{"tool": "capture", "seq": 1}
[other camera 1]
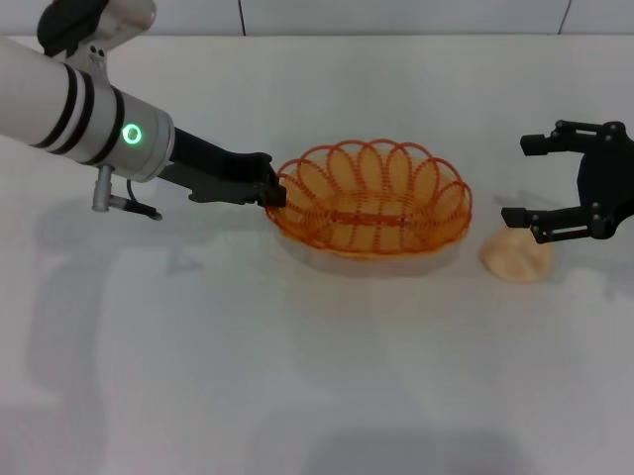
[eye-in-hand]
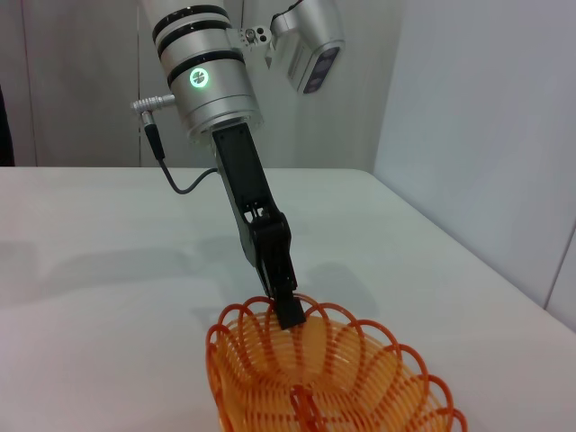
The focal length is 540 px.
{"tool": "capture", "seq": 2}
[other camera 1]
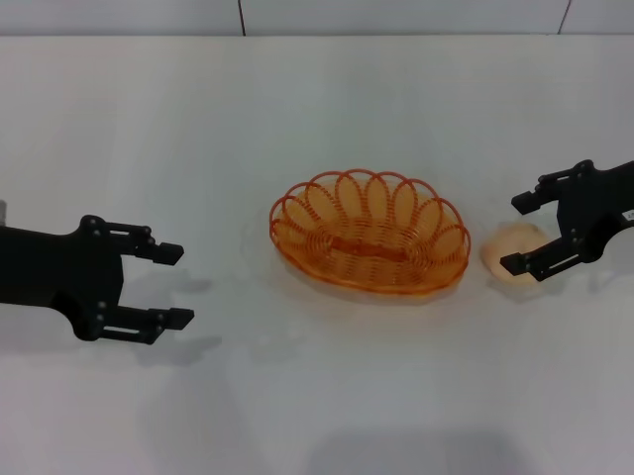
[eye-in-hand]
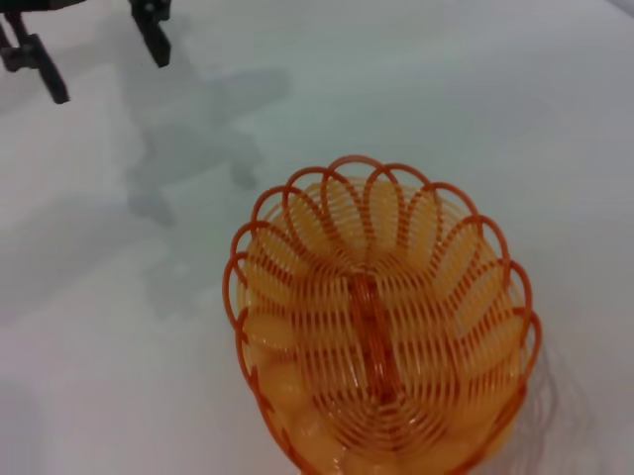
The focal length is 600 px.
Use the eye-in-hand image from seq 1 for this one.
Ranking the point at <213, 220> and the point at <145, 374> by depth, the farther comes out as the point at <213, 220>.
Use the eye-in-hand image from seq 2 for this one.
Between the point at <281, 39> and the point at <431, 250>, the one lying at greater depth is the point at <281, 39>.
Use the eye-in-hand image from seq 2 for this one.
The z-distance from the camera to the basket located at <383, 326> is 30 cm.
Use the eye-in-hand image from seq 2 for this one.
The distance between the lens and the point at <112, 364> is 33 cm.
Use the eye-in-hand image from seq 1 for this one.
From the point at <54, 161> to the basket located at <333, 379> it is 175 cm.
